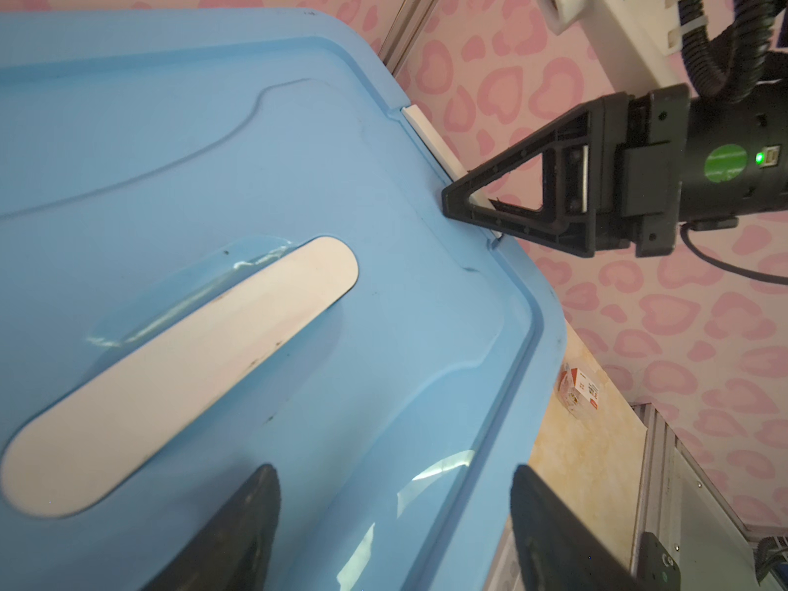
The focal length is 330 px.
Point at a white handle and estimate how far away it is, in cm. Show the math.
Position in the image: (177, 378)
Opposite edges: (152, 339), (204, 411)
Span in pixels = √((204 - 152)² + (411 - 339)²) = 89 px
Actual span ≈ 2.4 cm
Distance from the camera = focal length × actual span / span in pixels = 330 × 2.4 / 89 = 8.9 cm
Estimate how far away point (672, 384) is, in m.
0.562
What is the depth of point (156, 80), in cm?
12.6
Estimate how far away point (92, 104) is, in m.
0.111
